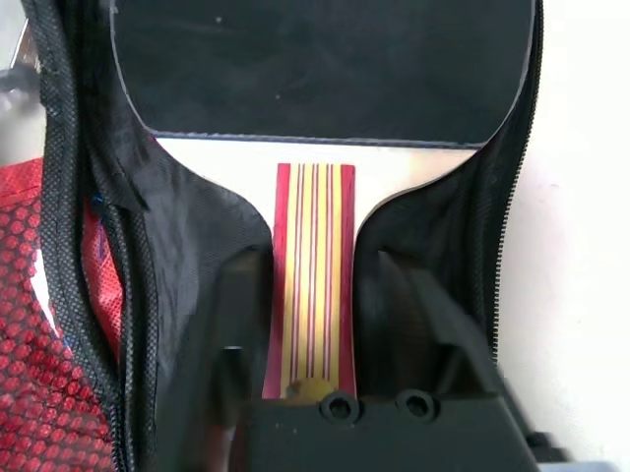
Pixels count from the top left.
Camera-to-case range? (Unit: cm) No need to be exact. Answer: It's roughly 13 cm from the lens.
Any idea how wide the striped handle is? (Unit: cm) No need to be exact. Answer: That'd be about 2 cm.
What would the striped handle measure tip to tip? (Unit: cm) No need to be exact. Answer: It measures roughly 7 cm.
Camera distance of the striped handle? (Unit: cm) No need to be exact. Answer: About 12 cm.
